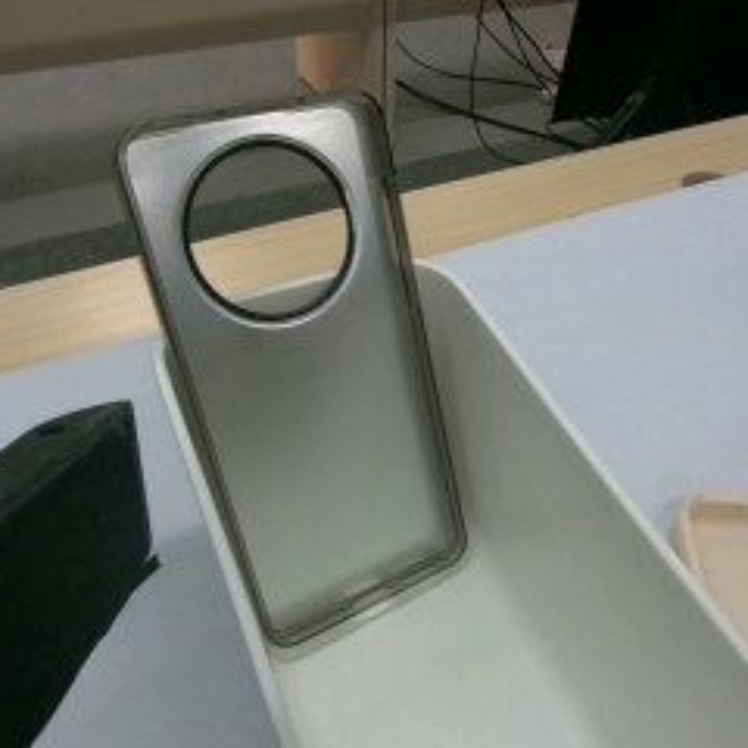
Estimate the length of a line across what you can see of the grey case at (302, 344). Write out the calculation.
True size ~ 16.5 cm
Opposite edges: (242, 114), (371, 605)
Apparent size = sqrt((371 - 242)**2 + (605 - 114)**2) = 508 px
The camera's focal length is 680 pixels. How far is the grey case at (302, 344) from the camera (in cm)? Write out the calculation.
Depth = focal length * true size / apparent size = 680 * 16.5 / 508 = 22.1 cm
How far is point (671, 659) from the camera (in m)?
0.16
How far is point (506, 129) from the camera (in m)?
1.90
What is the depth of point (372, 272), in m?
0.22
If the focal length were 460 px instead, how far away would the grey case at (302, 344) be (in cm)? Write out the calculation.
Depth = focal length * true size / apparent size = 460 * 16.5 / 508 = 14.9 cm
